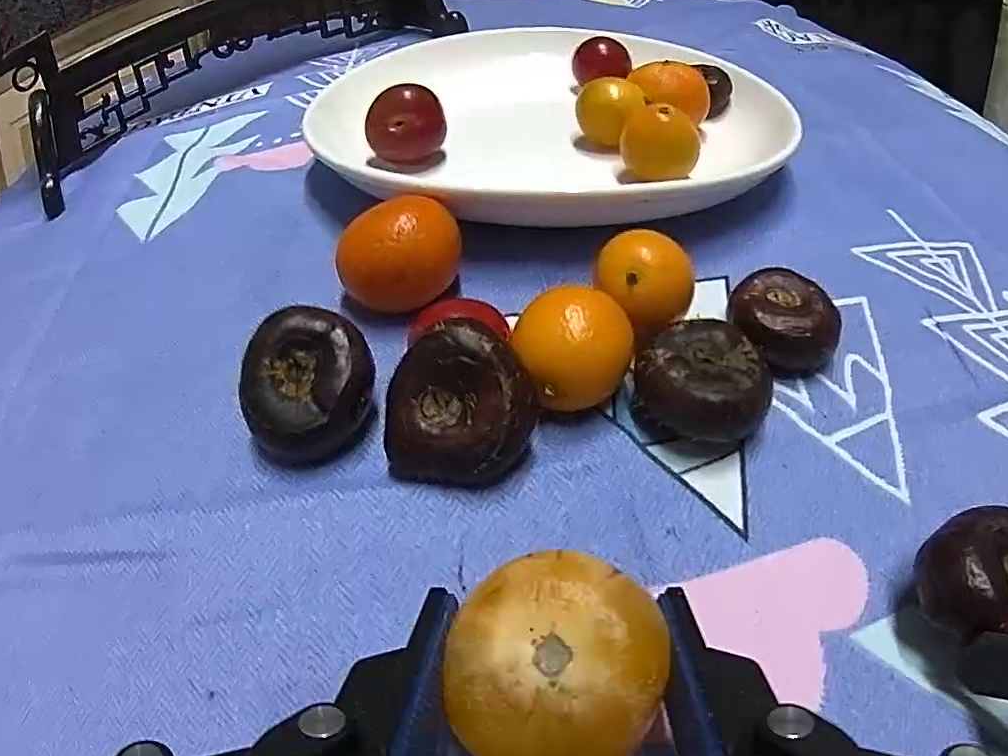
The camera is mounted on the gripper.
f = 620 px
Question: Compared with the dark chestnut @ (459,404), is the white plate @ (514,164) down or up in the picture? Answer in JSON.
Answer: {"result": "up"}

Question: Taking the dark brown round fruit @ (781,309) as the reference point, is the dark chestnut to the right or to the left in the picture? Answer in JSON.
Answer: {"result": "left"}

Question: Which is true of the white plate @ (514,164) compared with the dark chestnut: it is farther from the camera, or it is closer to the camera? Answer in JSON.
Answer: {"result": "farther"}

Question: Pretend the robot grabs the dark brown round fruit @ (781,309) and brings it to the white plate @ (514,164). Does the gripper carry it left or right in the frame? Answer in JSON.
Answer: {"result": "left"}

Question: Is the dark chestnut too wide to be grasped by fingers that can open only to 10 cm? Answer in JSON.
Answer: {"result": false}

